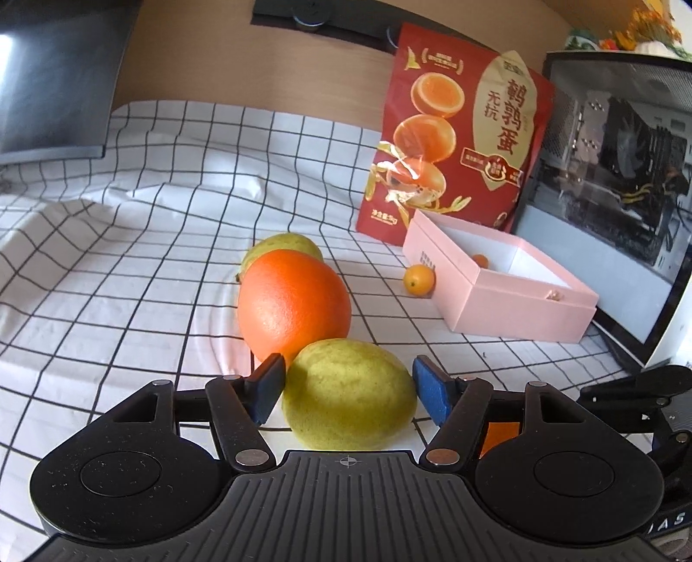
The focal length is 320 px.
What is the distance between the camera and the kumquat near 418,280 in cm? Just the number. 33.4
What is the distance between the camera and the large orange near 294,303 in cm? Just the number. 17.4
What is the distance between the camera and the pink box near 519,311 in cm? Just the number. 29.2
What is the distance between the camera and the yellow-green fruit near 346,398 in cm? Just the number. 12.0
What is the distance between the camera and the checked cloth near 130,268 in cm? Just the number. 26.1
